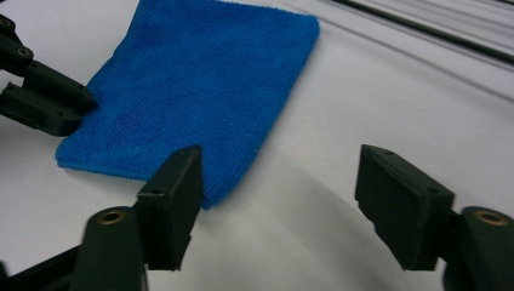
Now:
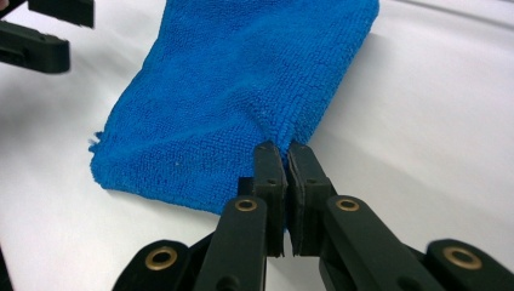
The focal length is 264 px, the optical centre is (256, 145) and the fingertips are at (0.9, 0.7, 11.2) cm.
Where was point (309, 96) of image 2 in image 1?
[263, 113]
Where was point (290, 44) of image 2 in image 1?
[249, 68]
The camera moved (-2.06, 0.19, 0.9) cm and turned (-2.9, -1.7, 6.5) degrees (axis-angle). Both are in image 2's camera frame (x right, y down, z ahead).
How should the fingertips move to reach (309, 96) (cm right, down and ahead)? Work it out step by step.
In image 1: (263, 113)
Lens distortion: small
Without the rotation = (263, 113) rotated by (2.9, 1.7, -6.5) degrees = (266, 98)
Parallax in x = 266 − 309 = -43 px
Pixels from centre = 266 − 256 = 10 px
Depth = (focal length × move right − pixels from centre × move ahead) / parallax = (264 × (-2.06) − 10 × 0.9) / (-43) = (-543.84 − 9) / (-43) = -552.84 / (-43) = 12.9 cm
Right of the camera = (x − centre x) × depth / focal length = (309 − 256) × 12.9 / 264 = 2.6 cm
Down from the camera = (y − centre y) × depth / focal length = (96 − 145) × 12.9 / 264 = -2.4 cm
From the fingertips = (right, down, depth) − fingertips = (2.6, -2.4, 12.9) − (0.9, 0.7, 11.2) = (1.7, -3.1, 1.7) cm
Between the fingers? no
